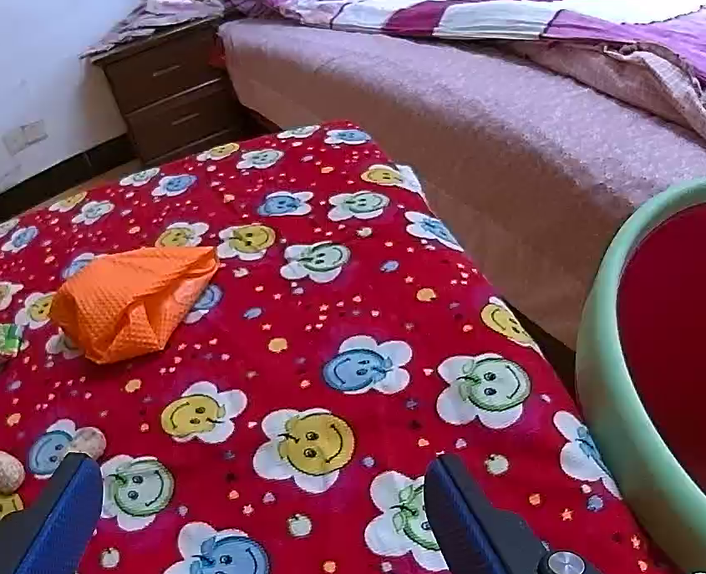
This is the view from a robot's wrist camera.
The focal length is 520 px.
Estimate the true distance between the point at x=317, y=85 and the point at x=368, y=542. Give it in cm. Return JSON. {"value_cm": 110.6}
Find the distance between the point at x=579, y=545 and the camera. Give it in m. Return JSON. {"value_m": 0.142}
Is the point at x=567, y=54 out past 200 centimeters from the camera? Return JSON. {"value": false}
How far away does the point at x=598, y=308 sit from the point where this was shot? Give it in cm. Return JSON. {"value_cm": 20.3}
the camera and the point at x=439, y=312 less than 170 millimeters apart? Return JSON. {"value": false}
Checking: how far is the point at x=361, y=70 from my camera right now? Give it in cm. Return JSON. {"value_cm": 97.7}
